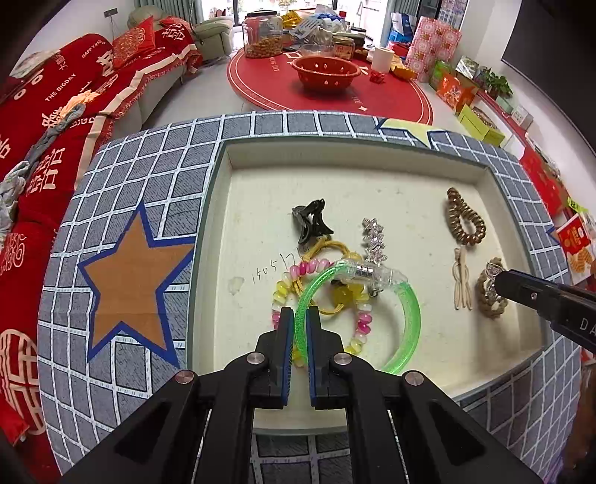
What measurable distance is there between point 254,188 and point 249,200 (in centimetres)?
1.3

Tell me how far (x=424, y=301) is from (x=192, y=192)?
0.714ft

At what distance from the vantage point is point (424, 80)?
1.55 metres

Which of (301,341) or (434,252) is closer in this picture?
(301,341)

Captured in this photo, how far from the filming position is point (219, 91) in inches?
50.00

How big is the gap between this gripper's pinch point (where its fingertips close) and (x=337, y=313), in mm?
29

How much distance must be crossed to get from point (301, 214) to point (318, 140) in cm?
7.4

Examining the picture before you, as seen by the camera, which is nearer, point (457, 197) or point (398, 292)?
point (398, 292)

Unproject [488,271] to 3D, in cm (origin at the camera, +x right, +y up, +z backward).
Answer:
(17.2, -1.6, -15.9)

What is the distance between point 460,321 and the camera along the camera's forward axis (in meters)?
0.15

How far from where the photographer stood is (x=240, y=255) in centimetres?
16.4

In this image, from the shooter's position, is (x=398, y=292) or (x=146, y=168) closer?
(x=398, y=292)

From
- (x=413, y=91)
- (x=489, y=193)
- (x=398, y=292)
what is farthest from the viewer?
(x=413, y=91)

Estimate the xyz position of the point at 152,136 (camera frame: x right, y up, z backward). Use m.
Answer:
(-0.199, 0.159, -0.230)

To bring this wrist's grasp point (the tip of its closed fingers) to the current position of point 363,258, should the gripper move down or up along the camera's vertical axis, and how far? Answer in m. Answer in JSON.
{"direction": "up", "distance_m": 0.032}

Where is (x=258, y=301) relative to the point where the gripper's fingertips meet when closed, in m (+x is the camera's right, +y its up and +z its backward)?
(-0.028, 0.004, -0.019)

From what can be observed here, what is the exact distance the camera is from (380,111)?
0.46m

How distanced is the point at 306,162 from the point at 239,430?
7.92 inches

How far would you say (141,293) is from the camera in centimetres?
15.0

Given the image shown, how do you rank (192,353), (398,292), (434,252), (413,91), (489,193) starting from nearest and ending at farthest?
(192,353) < (398,292) < (434,252) < (489,193) < (413,91)

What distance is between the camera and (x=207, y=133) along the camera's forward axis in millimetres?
231

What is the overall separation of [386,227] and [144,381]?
226 millimetres

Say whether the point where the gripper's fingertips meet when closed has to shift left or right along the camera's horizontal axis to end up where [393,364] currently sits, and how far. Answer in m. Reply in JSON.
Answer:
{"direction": "right", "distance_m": 0.057}

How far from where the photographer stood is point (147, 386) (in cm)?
12.1

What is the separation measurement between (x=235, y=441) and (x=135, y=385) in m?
0.14

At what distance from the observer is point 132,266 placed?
15.9 centimetres

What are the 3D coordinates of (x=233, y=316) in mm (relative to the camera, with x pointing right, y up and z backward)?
(-45, -41, -146)
